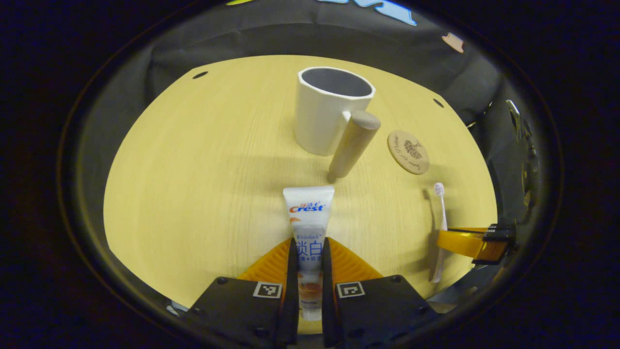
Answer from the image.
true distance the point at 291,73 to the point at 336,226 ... 38.3cm
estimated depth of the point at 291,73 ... 29.5cm
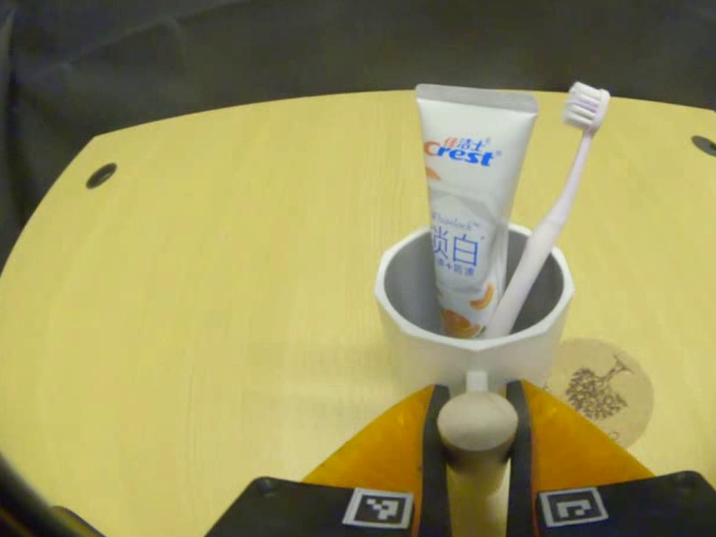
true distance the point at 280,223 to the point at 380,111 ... 26.3cm
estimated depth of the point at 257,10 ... 45.2cm
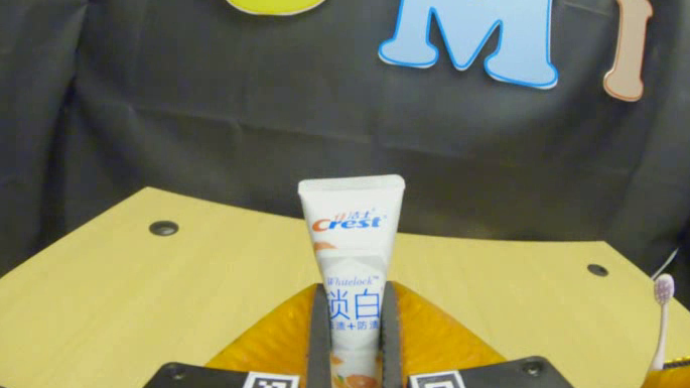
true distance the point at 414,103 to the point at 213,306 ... 56.7cm
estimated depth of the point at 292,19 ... 59.5cm
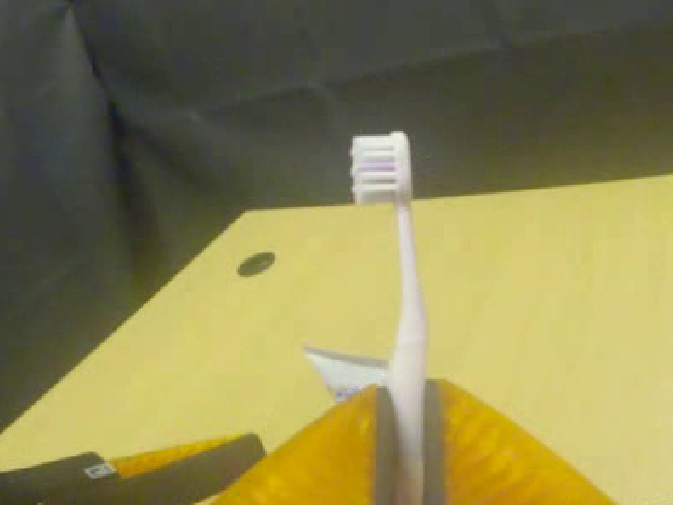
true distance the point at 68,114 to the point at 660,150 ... 102.5cm
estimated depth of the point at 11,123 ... 88.8cm
